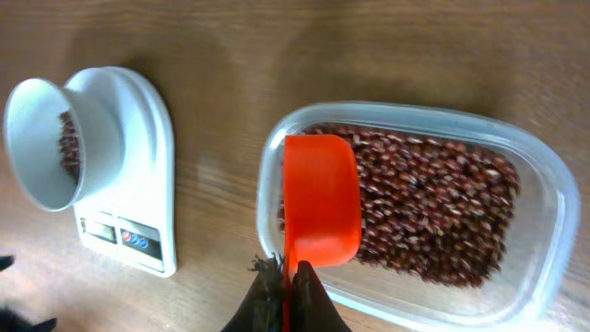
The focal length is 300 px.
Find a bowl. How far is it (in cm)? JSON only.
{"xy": [40, 100], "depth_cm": 29.2}
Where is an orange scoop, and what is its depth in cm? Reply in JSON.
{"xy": [320, 183], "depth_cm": 10.8}
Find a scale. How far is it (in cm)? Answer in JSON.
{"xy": [125, 215], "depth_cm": 33.3}
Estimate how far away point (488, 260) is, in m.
0.181
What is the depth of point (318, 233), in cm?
10.4
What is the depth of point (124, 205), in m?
0.330
